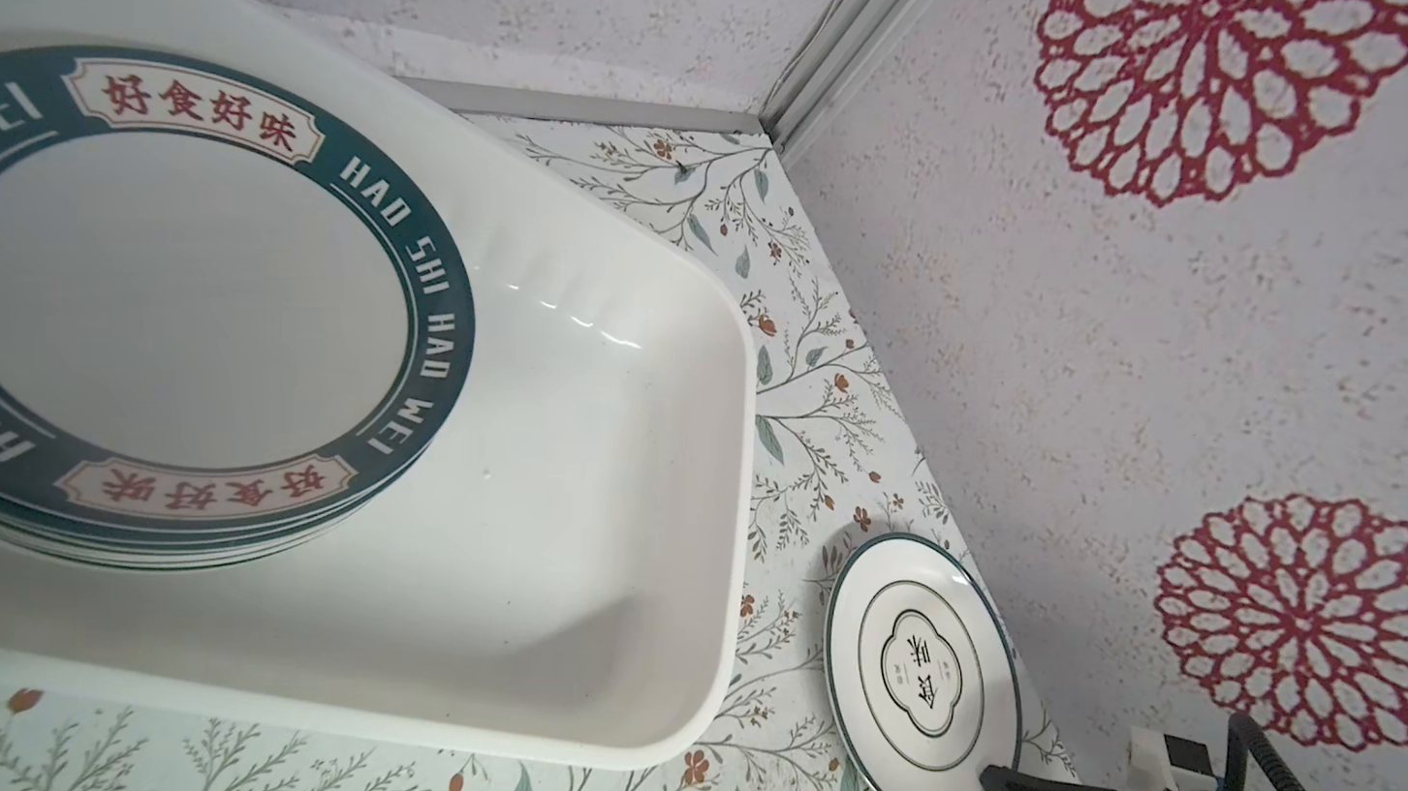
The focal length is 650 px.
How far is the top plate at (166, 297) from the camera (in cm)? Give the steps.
Actual span ≈ 17.6 cm
Opposite edges: (166, 54), (166, 545)
Span in the image = 545 - 54 = 491 px
Distance from the camera = focal length · actual span / span in the image = 650 · 17.6 / 491 = 23.3 cm
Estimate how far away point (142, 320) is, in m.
0.226
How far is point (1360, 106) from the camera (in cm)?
36.1
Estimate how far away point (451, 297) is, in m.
0.283
